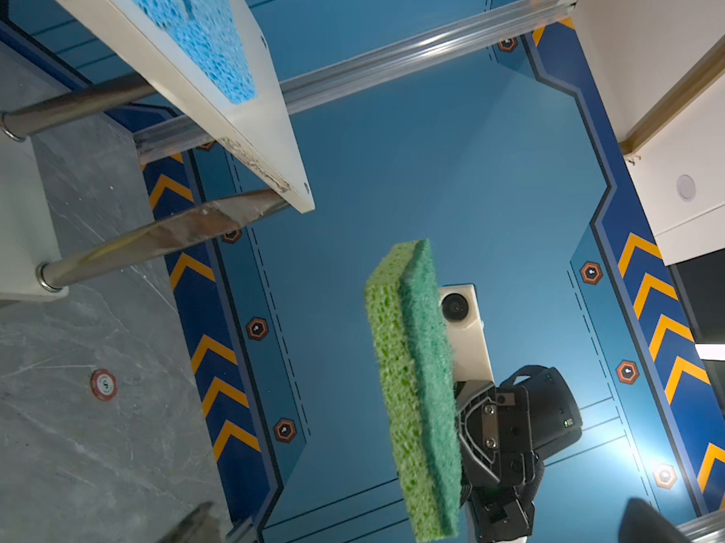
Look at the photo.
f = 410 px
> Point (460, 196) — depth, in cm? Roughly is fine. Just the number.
83
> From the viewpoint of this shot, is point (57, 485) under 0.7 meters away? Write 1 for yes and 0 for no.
1
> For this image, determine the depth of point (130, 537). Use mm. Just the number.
543
